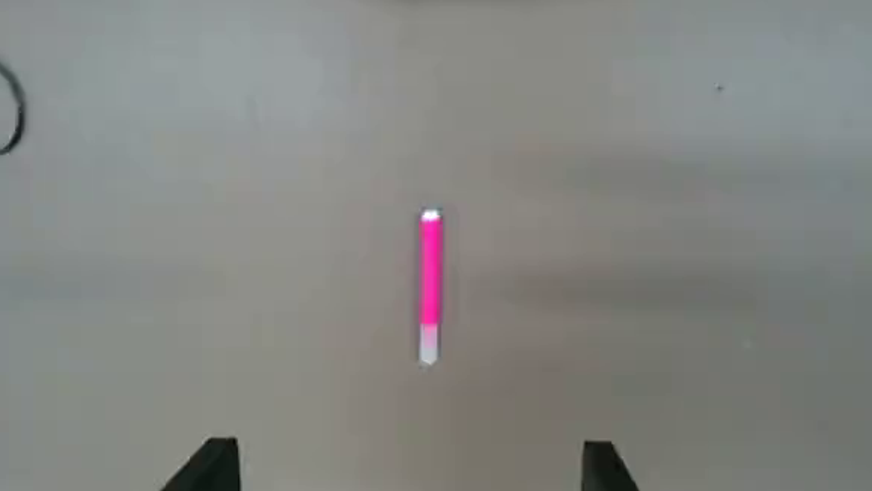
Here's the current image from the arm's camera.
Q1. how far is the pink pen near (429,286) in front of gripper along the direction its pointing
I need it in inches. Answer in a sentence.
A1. The remaining forward travel before the fingers are even with the pink pen near (429,286) is 13.2 inches.

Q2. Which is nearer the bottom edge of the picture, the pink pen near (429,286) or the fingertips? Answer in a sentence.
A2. The fingertips are nearer the bottom of the picture than the pink pen near (429,286).

